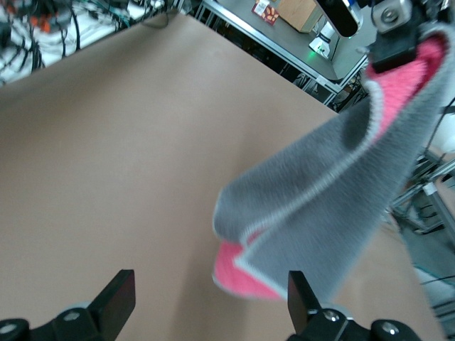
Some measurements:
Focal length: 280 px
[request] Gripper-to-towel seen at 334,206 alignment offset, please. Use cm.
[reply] Right 8.8 cm and up 3.4 cm
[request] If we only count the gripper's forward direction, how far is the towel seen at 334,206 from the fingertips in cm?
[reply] Around 4.3 cm
